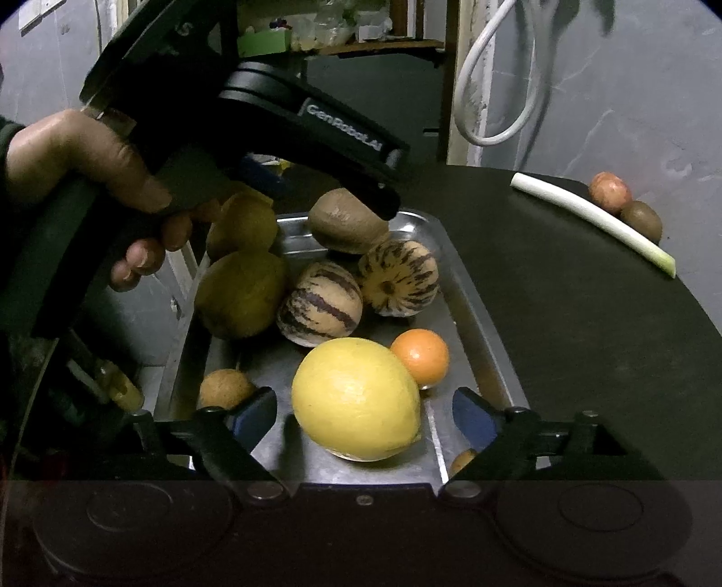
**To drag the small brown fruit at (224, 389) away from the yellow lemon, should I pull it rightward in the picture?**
no

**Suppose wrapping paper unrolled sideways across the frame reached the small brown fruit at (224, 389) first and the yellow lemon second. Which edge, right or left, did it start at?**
left

